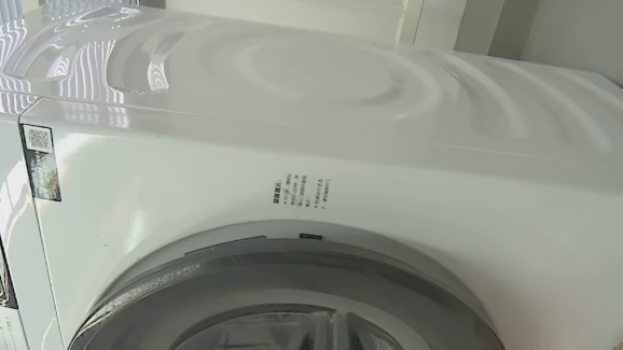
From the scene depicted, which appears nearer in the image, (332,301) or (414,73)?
(332,301)

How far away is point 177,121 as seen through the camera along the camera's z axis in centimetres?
47.2

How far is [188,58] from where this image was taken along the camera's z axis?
65.8 cm

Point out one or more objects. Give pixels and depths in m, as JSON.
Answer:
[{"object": "machine", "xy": [382, 157], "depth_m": 0.457}]

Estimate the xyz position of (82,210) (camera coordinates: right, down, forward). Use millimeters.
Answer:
(-204, 31, 471)

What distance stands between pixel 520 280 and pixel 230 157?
0.964ft

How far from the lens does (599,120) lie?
0.652m

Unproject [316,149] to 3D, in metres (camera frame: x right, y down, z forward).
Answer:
(0.003, -0.021, 0.458)

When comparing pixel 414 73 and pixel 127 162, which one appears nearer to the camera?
pixel 127 162

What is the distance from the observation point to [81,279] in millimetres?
502

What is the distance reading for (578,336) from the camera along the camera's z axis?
1.726 feet

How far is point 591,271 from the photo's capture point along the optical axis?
19.50 inches

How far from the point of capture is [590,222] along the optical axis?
0.473 metres

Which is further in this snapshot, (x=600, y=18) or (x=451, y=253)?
(x=600, y=18)

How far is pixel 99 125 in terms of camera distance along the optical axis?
17.63 inches

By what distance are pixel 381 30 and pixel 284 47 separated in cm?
68.2

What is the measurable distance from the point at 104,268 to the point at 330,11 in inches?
41.38

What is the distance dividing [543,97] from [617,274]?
0.938 ft
